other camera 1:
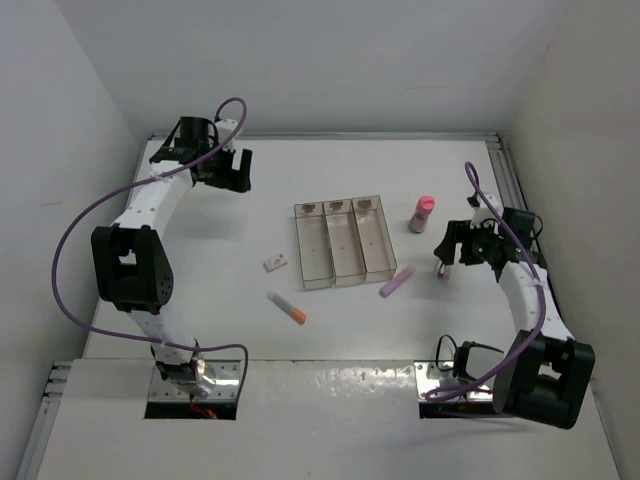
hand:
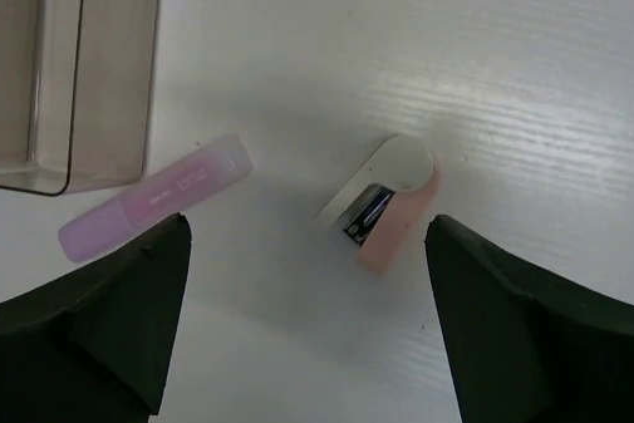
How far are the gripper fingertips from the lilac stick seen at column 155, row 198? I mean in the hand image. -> approximately 13.5 centimeters
